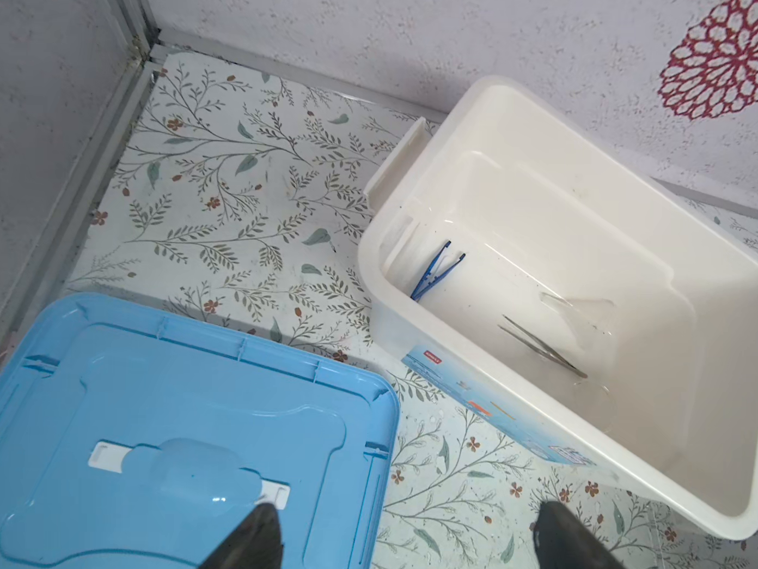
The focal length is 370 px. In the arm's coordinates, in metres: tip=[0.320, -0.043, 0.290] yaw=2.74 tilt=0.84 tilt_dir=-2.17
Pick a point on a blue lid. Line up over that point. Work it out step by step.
Blue lid: pixel (148, 418)
Going straight down, the gripper lands at: (347, 477)
Gap right in the picture ≈ -0.177 m
Gap up in the picture ≈ 0.049 m
Picture right, in the arm's axes = (cos(yaw), sin(yaw)) = (cos(2.74), sin(2.74)) = (-0.920, 0.391)
Picture up, in the arm's axes = (-sin(yaw), cos(yaw)) = (-0.391, -0.920)
Move = gap right × picture right + gap up × picture up = -0.177 × (-0.920, 0.391) + 0.049 × (-0.391, -0.920) = (0.144, -0.114) m
Goal = tip + move = (0.320, -0.043) + (0.144, -0.114) = (0.464, -0.157) m
Distance to move = √(0.144² + (-0.114)²) = 0.184 m
Lined up already (within 0.02 m)? 0.184 ≥ 0.02, so no
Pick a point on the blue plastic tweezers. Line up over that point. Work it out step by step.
Blue plastic tweezers: pixel (428, 282)
Going straight down, the gripper lands at: (347, 477)
Gap right in the picture ≈ 0.084 m
Gap up in the picture ≈ 0.201 m
Picture right, in the arm's axes = (cos(yaw), sin(yaw)) = (cos(2.74), sin(2.74)) = (-0.920, 0.391)
Picture up, in the arm's axes = (-sin(yaw), cos(yaw)) = (-0.391, -0.920)
Move = gap right × picture right + gap up × picture up = 0.084 × (-0.920, 0.391) + 0.201 × (-0.391, -0.920) = (-0.156, -0.152) m
Goal = tip + move = (0.320, -0.043) + (-0.156, -0.152) = (0.164, -0.195) m
Distance to move = √((-0.156)² + (-0.152)²) = 0.218 m
Lined up already (within 0.02 m)? 0.218 ≥ 0.02, so no
